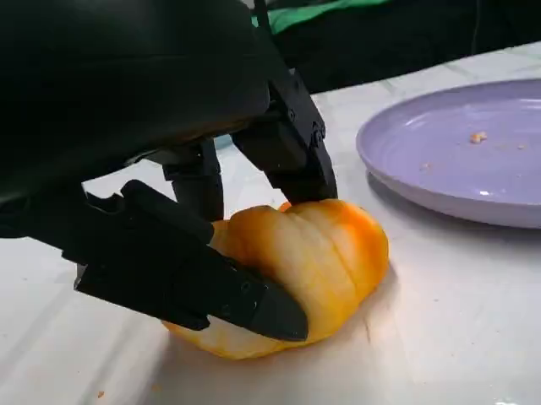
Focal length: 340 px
how far away is the bread at pixel x=304, y=262 from the camera in this shot
Report lengths in centimeters. -> about 11.8 centimeters
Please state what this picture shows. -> A black robotic gripper is grasping a golden-orange, bread-like item on a white surface beside a plate.
camera to the spot at pixel x=339, y=172 distance pls
Report lengths in centimeters. -> about 25.9 centimeters
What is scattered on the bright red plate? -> The plate is light purple; crumbs are on it.
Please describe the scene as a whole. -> A black gripper extends from the left and holds a ridged, orange and pale yellow item resembling a bread roll just above or against a white surface. A light purple plate with a few crumbs lies to the right. The background is dark, with some green material visible near the top.
